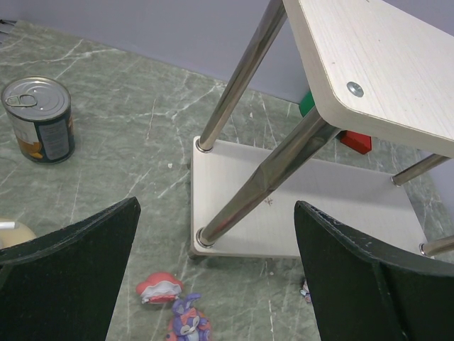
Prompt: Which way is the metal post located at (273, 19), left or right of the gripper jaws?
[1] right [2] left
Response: [1] right

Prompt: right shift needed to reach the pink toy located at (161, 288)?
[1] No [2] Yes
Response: [1] No

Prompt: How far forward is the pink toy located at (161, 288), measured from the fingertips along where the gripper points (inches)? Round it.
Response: 1 in

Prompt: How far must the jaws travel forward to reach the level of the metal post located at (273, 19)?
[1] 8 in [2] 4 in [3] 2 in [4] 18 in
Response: [1] 8 in

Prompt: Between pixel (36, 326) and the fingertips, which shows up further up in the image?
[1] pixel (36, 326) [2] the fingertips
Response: [2] the fingertips

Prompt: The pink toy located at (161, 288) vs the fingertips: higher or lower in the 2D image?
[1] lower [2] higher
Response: [1] lower

